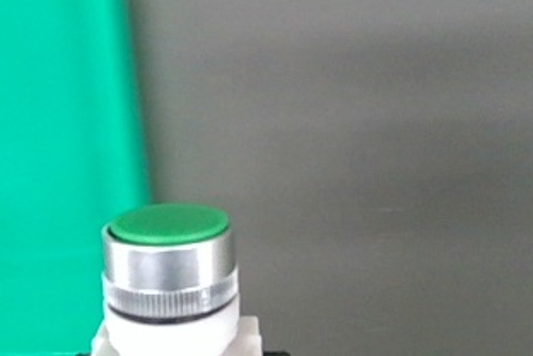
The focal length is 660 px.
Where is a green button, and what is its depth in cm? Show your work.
Position in the image: (163, 225)
Endpoints: (110, 225), (228, 225)
Span in pixels = 228 − 110 = 118 px
True span ≈ 2.5 cm
Depth = focal length × true span ÷ span in pixels = 660 × 2.5 ÷ 118 = 14.0 cm
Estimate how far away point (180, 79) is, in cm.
37.9
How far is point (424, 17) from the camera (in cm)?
36.2
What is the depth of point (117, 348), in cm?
13.7
